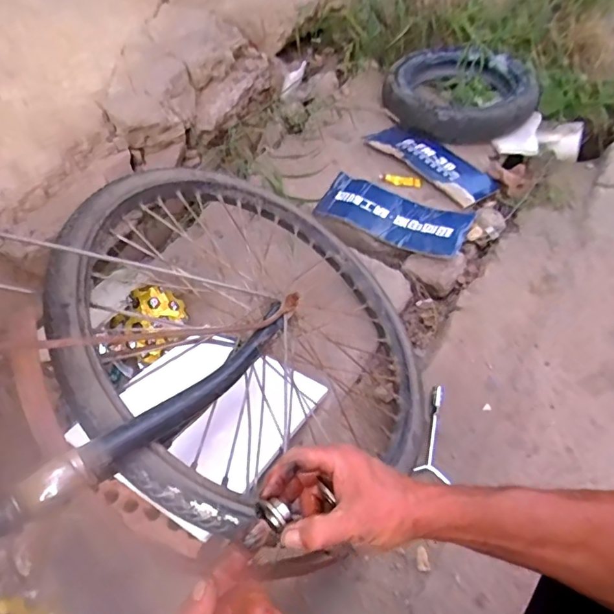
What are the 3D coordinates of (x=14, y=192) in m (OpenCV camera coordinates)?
(-0.529, -0.208, 0.896)

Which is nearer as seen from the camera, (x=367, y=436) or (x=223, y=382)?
(x=223, y=382)

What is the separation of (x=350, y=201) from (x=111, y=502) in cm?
72.6

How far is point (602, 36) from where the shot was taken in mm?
1467

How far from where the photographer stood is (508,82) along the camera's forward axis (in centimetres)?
126.9

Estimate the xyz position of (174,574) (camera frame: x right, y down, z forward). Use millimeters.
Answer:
(-176, 356, 659)

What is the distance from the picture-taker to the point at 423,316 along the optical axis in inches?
38.78

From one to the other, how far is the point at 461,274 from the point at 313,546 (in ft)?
2.387

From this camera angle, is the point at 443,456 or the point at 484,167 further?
the point at 484,167

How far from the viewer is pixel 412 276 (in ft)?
3.260

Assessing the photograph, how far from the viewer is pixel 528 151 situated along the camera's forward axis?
48.18 inches

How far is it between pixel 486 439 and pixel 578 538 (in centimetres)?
42.6

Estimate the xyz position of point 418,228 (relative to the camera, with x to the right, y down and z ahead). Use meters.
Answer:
(0.230, -0.162, 1.025)

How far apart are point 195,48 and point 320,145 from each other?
1.170 feet

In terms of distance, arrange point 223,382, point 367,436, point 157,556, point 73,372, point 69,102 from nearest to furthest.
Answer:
point 73,372 < point 223,382 < point 157,556 < point 367,436 < point 69,102

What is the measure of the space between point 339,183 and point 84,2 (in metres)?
0.803

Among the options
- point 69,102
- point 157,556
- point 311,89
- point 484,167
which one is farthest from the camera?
point 311,89

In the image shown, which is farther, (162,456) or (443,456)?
(443,456)

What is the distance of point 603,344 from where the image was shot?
87.6 cm

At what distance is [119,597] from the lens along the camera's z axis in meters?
0.653

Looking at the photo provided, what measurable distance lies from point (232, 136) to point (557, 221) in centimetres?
77.3

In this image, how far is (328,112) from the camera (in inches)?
50.15

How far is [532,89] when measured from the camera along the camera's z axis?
118.1 cm
